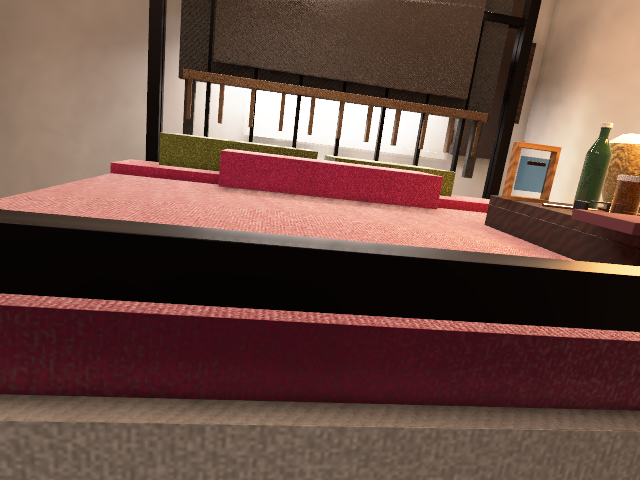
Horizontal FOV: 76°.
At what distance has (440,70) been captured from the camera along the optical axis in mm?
2560

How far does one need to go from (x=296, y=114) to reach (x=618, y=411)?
2.246m

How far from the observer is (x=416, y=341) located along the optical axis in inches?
24.02

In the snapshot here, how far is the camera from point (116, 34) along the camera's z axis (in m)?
2.744

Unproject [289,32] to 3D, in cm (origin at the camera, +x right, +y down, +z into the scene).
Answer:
(-18.0, -122.2, 239.5)

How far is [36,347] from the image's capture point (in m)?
0.538

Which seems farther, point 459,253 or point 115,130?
point 115,130

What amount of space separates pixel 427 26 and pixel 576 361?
2379 millimetres

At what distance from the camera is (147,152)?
245.8 cm

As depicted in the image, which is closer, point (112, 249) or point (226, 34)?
point (112, 249)

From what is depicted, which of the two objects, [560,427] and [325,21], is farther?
[325,21]

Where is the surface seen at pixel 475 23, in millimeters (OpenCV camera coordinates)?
(963, -1341, 2519)

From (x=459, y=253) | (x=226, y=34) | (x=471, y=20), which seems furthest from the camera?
(x=471, y=20)

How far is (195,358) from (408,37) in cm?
248.2

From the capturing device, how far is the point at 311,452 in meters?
0.574

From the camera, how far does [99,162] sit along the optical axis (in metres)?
2.923

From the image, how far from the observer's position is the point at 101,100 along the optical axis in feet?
9.280

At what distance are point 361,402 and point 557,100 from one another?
10.243 ft

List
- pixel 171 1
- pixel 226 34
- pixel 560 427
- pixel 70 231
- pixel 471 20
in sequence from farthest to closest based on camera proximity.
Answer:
1. pixel 171 1
2. pixel 471 20
3. pixel 226 34
4. pixel 560 427
5. pixel 70 231

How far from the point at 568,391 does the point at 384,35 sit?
7.659 ft

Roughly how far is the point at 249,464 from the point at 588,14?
3.408 metres

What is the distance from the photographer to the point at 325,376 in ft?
1.983

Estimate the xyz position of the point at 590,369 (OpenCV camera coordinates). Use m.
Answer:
(0.442, 0.212, 0.665)
